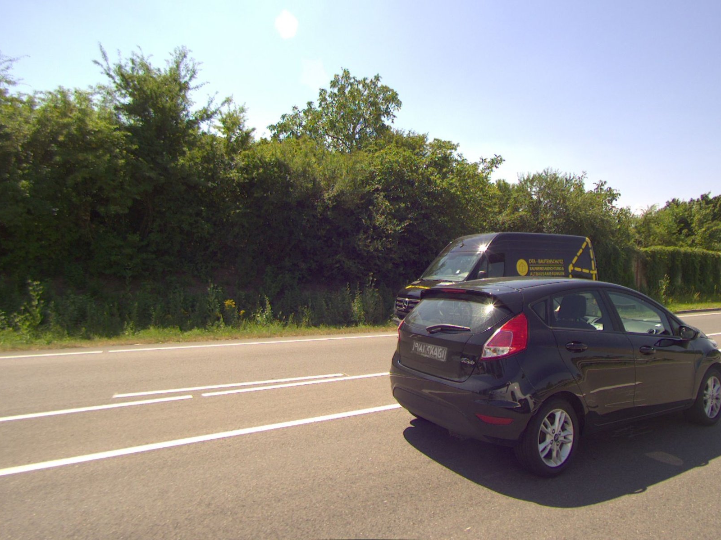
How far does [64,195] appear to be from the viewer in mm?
13337

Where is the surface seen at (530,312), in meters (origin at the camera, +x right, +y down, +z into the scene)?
(1.29, 0.31, 3.33)

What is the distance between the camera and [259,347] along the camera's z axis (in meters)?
8.78

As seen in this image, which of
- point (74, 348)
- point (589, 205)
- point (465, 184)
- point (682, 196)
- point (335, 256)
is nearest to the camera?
point (74, 348)

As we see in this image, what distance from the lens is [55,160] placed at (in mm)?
12468

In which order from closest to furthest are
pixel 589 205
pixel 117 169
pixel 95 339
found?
1. pixel 95 339
2. pixel 117 169
3. pixel 589 205

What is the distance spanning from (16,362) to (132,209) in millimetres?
9659

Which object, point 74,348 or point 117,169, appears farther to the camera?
point 117,169

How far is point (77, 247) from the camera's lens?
47.2 ft

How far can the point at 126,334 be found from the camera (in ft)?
33.0

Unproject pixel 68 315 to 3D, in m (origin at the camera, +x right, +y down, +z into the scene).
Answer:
(-7.25, 1.09, 11.17)

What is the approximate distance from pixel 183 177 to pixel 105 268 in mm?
3720

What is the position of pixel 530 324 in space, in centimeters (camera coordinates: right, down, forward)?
(131, 41, 339)

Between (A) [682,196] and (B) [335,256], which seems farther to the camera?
(A) [682,196]

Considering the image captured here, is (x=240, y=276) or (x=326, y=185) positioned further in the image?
(x=326, y=185)

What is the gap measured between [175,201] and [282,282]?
4.22 metres

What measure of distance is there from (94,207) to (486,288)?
13063mm

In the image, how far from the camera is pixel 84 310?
38.8 feet

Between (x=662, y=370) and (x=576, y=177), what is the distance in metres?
22.2

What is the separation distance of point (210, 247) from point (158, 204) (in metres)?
2.04

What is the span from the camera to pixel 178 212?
47.6 feet

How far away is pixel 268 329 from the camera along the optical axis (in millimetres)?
10897

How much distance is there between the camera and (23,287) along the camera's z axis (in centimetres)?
1257
